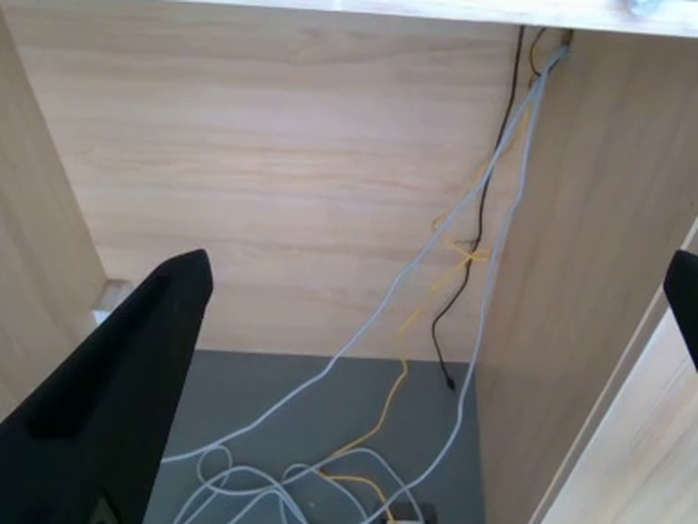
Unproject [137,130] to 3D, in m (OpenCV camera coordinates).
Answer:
(-0.305, -0.190, 0.932)

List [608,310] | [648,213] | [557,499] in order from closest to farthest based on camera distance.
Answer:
[648,213] → [608,310] → [557,499]

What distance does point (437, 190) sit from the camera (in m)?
0.939

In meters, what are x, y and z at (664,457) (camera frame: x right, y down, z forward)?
(0.305, 0.189, 0.559)

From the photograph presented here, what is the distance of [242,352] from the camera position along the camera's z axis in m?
1.258

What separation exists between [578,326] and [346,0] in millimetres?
439

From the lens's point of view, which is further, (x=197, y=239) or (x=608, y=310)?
(x=197, y=239)

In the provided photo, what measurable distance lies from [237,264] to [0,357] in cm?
38.3

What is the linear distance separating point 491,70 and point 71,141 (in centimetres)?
62.2

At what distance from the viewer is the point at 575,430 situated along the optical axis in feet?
2.016

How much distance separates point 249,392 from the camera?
3.904ft

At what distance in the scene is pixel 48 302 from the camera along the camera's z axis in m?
0.960

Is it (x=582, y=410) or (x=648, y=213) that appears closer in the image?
(x=648, y=213)

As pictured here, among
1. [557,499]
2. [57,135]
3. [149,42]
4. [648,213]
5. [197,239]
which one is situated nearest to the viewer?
[648,213]

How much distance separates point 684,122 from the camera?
42.8cm

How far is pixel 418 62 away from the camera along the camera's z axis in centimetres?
80.9

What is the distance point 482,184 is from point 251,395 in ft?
1.984

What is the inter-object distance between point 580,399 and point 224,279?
715mm

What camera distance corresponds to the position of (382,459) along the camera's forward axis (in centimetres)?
108.3

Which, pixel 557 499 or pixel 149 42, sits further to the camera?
pixel 149 42

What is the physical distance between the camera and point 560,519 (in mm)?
689

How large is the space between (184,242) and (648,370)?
818 millimetres

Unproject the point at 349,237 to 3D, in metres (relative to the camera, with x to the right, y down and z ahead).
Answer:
(0.005, -0.039, 1.025)
